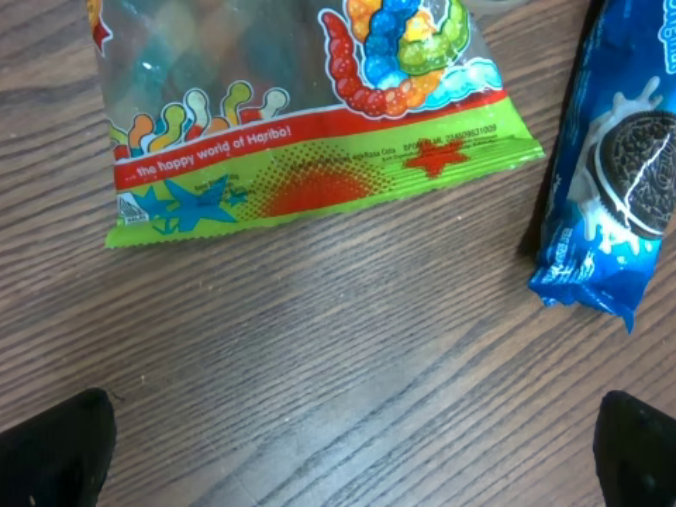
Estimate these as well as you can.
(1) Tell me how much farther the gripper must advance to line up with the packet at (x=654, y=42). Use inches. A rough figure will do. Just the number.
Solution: 5
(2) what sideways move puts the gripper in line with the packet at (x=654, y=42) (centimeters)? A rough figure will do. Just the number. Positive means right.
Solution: 12
